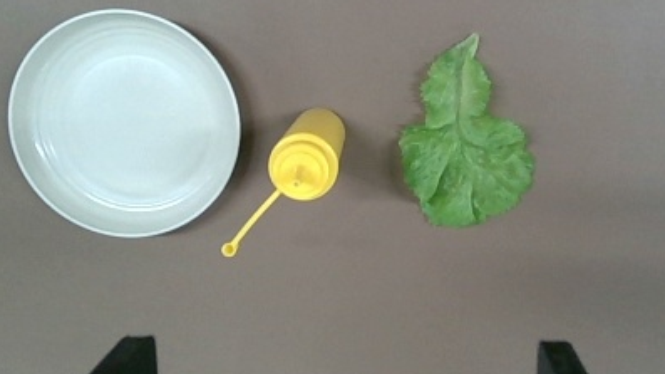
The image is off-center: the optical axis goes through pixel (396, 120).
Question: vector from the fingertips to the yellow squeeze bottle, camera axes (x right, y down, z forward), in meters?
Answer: (-0.051, -0.033, 0.271)

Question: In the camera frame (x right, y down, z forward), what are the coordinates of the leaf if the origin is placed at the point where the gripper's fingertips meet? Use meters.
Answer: (0.074, -0.024, 0.411)

